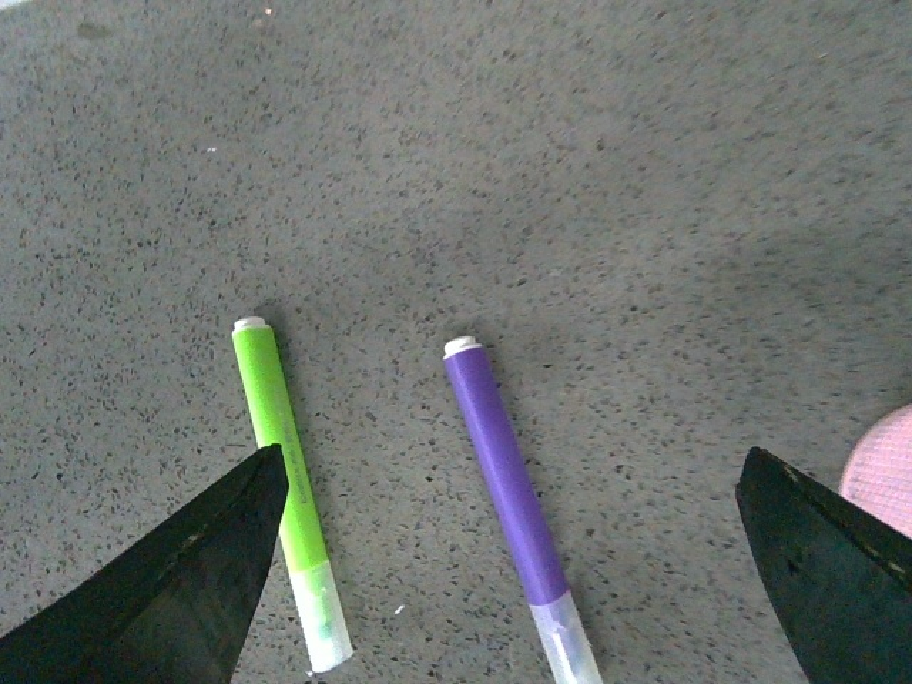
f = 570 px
Going sideways from the left border of the picture to the purple pen seen at (565, 641), would the path cross the green pen seen at (328, 640)'s horizontal position? Return JSON. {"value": "yes"}
To crop this photo so the green pen seen at (328, 640) is cut out but the purple pen seen at (565, 641) stays in, which side should be trimmed: left or right? Return JSON. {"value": "left"}
